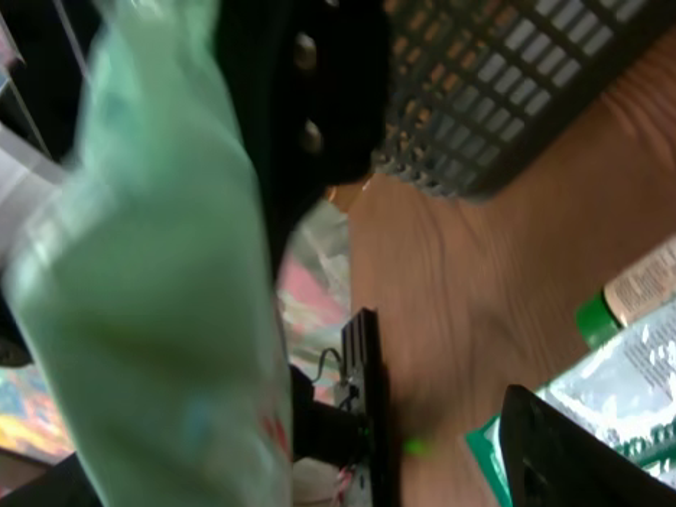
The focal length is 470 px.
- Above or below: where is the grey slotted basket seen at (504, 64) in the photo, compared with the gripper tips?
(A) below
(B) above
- B
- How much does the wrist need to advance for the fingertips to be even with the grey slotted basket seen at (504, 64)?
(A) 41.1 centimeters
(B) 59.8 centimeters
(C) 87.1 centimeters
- A
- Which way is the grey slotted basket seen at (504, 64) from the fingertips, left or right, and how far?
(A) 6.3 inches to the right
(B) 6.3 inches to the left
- A
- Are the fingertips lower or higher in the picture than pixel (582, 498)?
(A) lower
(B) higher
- B
